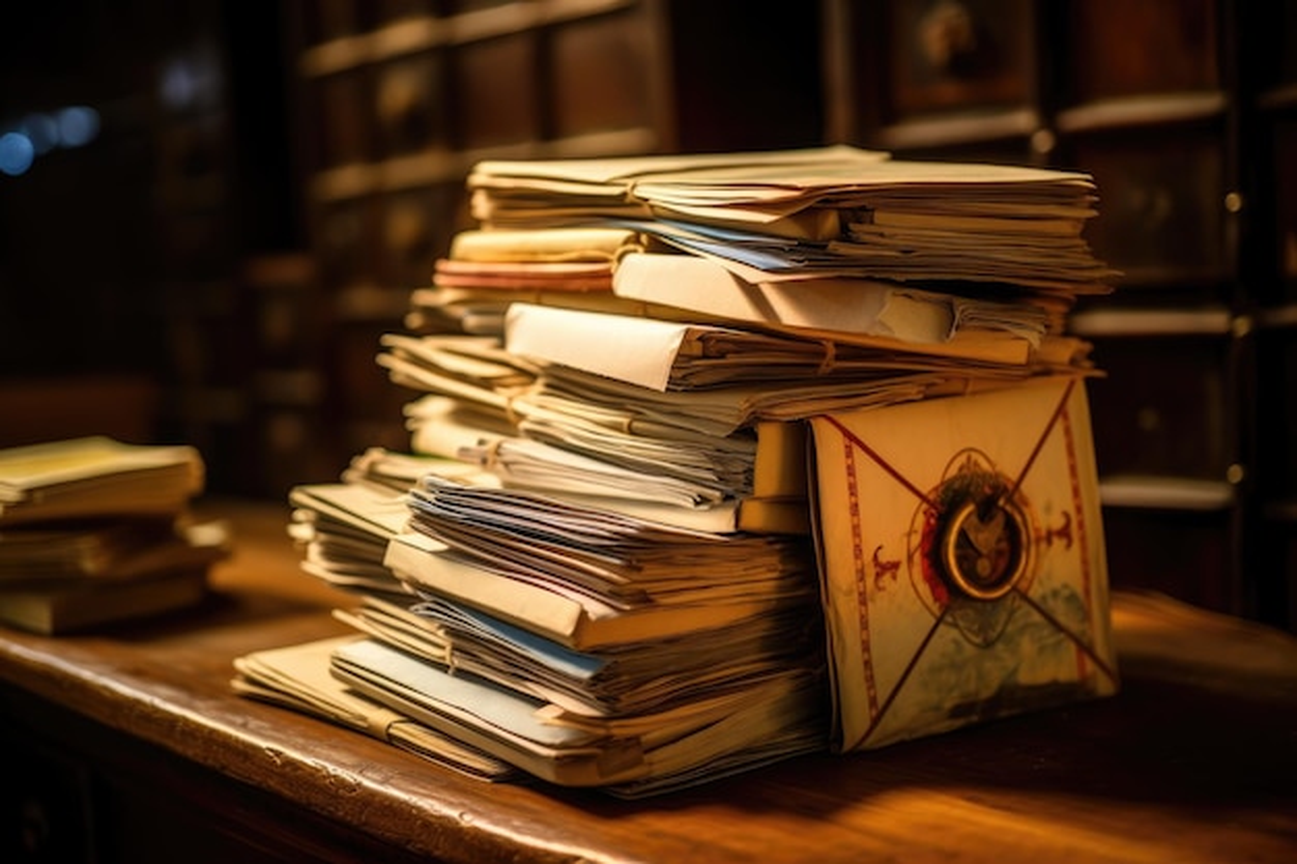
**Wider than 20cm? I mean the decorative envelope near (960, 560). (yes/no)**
no

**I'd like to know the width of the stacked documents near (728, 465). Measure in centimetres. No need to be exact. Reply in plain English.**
Best guess: 36cm.

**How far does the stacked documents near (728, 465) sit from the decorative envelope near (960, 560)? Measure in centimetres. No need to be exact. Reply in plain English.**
Roughly 13cm.

